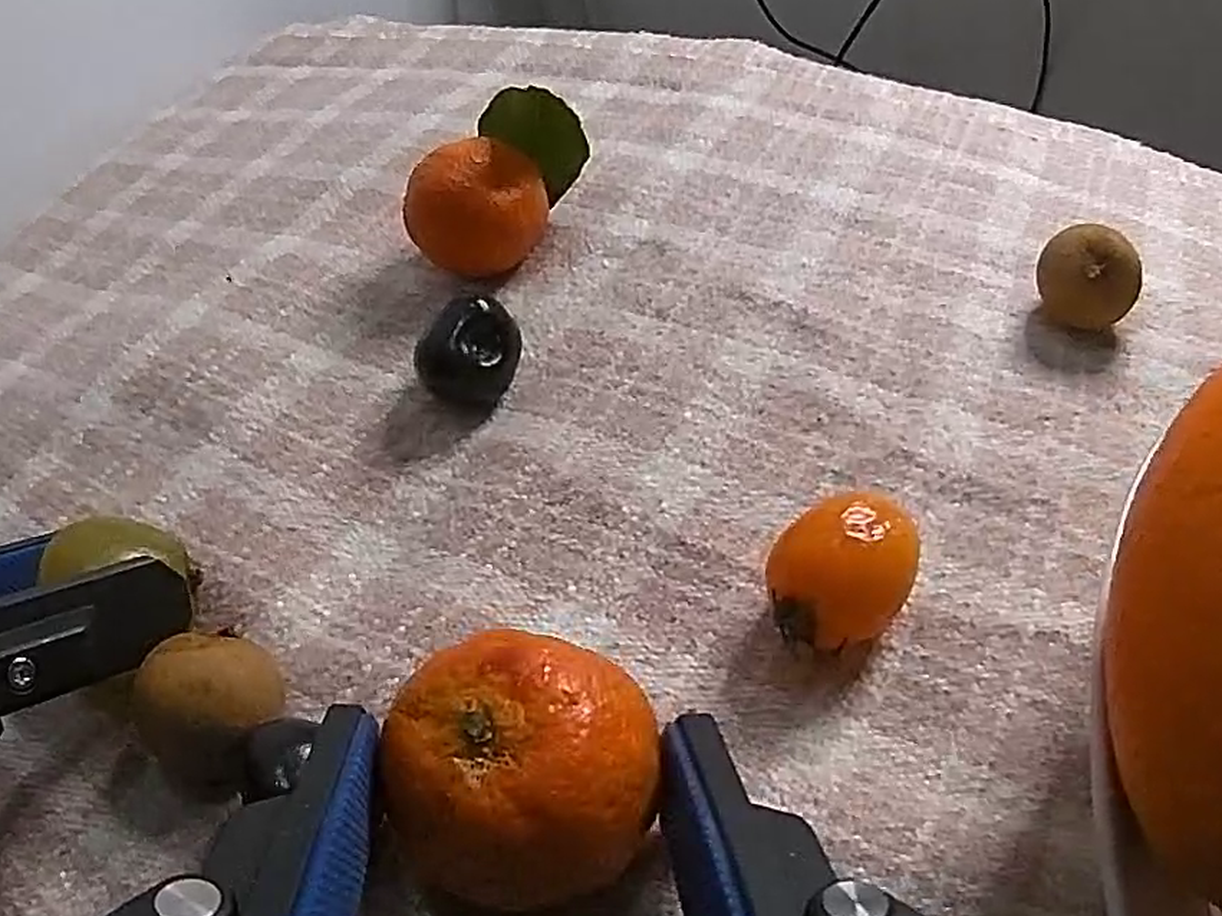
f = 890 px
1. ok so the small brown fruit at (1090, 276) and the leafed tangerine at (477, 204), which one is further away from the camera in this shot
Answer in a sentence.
Out of the small brown fruit at (1090, 276) and the leafed tangerine at (477, 204), the one further from the camera is the leafed tangerine.
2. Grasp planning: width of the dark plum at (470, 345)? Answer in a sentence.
The dark plum at (470, 345) is approximately 2 cm in width.
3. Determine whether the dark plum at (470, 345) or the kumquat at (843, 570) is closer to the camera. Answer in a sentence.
Comparing the dark plum at (470, 345) with the kumquat at (843, 570), the nearer to the camera is the kumquat.
